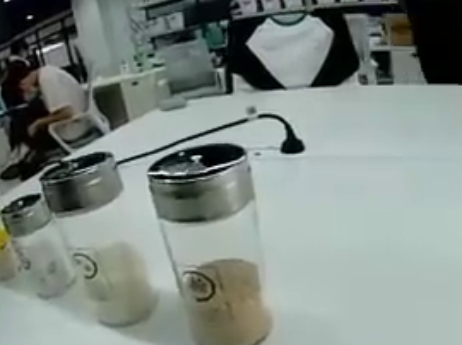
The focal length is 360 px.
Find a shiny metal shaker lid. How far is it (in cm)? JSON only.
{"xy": [199, 183], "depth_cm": 16.5}
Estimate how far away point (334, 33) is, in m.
1.108
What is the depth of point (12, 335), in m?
0.266
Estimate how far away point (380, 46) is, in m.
2.298
